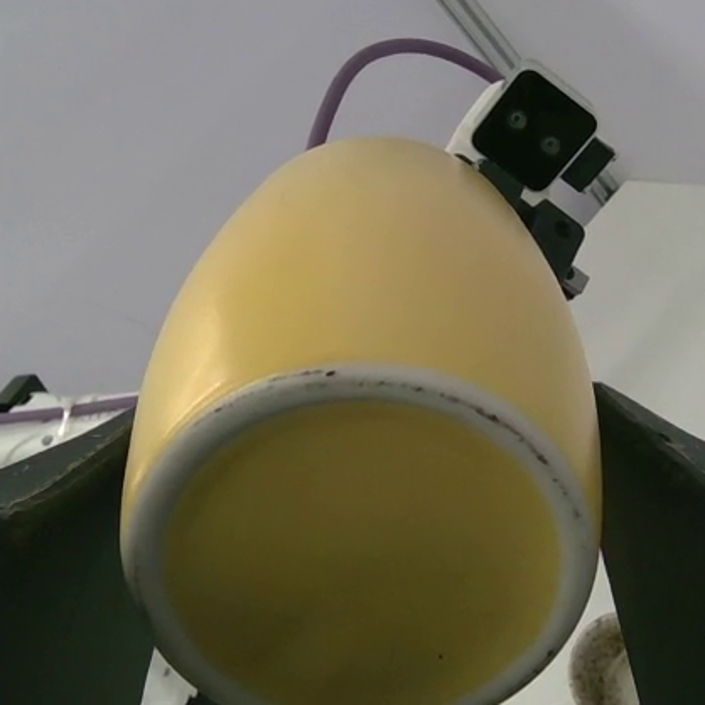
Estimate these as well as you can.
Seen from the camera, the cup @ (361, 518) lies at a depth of 8.8 cm.
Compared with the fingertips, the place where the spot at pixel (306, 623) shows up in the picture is lower.
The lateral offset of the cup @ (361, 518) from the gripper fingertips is 0.3 cm to the left.
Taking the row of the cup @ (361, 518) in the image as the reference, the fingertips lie above it.
